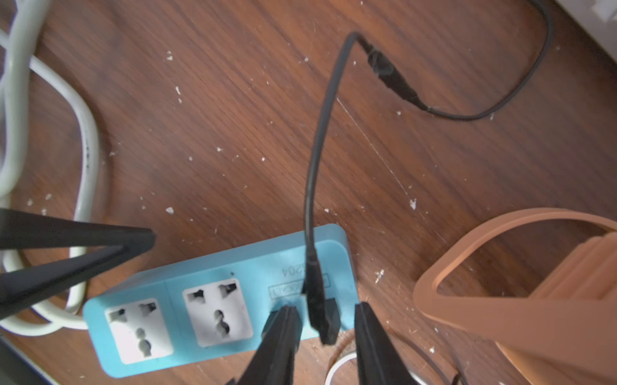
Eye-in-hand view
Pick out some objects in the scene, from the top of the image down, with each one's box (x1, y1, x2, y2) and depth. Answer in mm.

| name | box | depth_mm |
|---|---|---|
| white cable | [0, 0, 99, 336] | 150 |
| blue power strip | [83, 224, 359, 378] | 118 |

